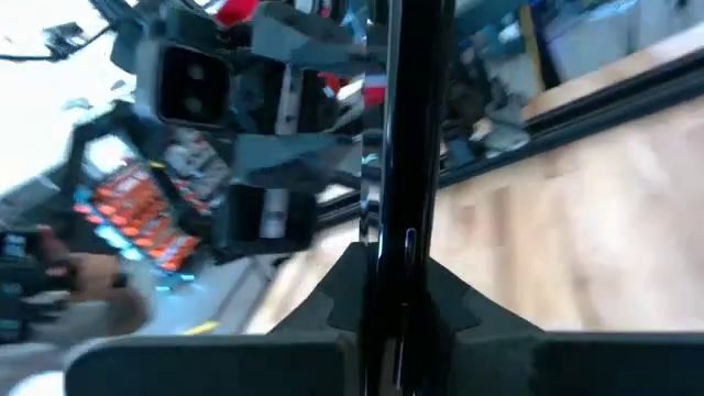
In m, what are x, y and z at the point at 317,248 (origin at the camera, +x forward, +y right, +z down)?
(0.637, -0.057, 0.089)

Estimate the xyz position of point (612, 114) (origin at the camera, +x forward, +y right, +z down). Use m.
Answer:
(0.434, 0.322, -0.102)

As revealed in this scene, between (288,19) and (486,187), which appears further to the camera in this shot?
(486,187)

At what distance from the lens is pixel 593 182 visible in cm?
38.3

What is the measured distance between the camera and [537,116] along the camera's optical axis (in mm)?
527

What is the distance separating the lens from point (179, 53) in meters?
0.213

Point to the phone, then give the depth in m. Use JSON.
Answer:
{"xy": [407, 143], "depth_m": 0.070}

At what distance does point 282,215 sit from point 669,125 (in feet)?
1.400

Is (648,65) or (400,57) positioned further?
(648,65)

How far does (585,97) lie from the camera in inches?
19.54

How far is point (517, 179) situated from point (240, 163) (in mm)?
379

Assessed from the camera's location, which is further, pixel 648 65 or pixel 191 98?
pixel 648 65

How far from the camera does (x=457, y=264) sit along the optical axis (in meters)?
0.404

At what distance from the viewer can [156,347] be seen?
3.4 cm

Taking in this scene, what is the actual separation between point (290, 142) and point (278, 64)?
6.8 cm

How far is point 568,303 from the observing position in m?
0.293

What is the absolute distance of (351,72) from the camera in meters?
0.168

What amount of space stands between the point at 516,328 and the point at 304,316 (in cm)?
3.6
